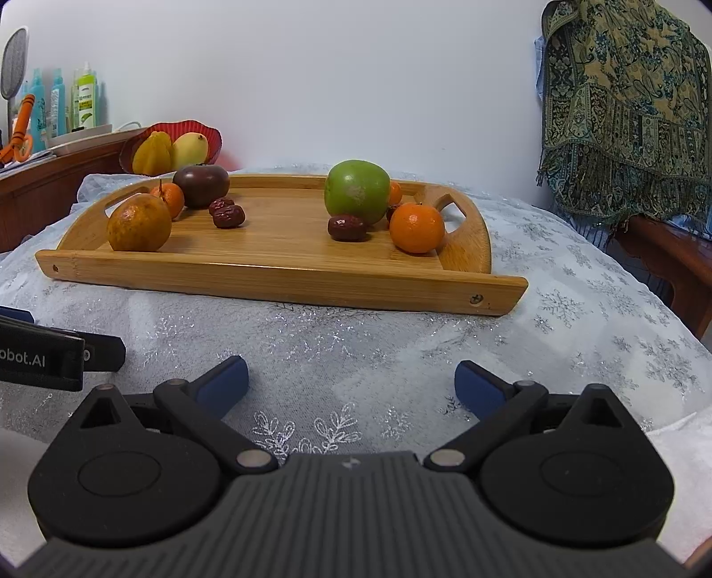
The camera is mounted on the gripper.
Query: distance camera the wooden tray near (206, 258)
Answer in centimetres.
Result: Roughly 18.5 cm.
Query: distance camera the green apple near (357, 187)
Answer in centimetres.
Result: Roughly 25.3 cm.
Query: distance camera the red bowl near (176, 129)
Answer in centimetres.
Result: Roughly 62.0 cm.
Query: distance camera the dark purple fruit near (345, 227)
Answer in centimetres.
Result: Roughly 25.2 cm.
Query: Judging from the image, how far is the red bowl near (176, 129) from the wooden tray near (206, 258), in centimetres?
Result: Just about 63.5 cm.
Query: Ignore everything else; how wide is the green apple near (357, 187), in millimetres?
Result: Around 54 mm, I'd say.
